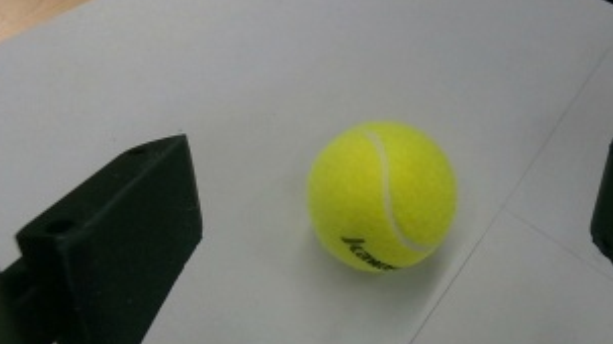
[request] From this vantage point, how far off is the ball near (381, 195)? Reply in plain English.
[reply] As far as I can tell, the ball near (381, 195) is 6.6 inches from the camera.
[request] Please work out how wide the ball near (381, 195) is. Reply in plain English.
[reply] The ball near (381, 195) is roughly 2.4 inches across.
